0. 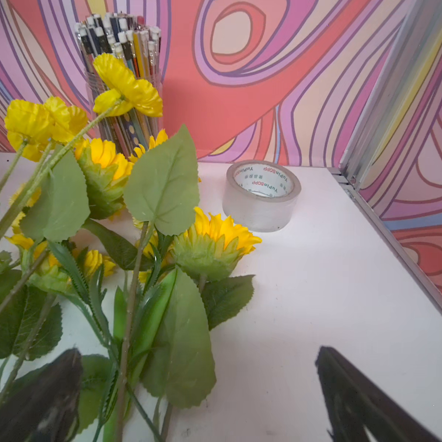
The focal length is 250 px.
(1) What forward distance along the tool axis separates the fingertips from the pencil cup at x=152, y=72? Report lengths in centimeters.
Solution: 24.3 cm from the fingertips.
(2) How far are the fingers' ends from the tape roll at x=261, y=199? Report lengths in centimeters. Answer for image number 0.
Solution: approx 22.6 cm
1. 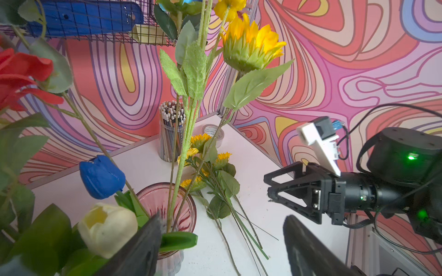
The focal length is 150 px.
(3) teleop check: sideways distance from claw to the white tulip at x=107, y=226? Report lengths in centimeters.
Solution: 8.2 cm to the left or so.
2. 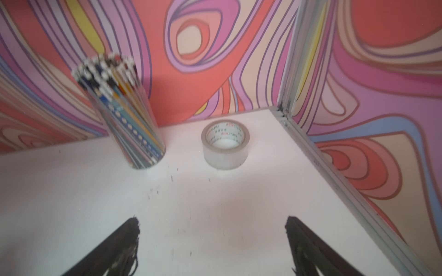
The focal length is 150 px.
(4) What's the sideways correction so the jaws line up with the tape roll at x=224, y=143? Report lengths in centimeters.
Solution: Something like 2.4 cm to the right.
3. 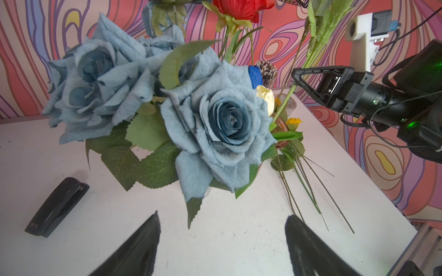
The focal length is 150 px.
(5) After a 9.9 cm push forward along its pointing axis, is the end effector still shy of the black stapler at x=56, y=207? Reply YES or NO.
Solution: YES
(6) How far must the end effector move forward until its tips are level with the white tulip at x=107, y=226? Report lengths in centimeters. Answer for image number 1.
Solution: 0.9 cm forward.
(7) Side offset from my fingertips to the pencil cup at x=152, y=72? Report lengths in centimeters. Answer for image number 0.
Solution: That's 5.5 cm to the left.
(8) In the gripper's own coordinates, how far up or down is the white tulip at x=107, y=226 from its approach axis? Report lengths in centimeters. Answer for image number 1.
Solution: The white tulip at x=107, y=226 is 1.7 cm down.
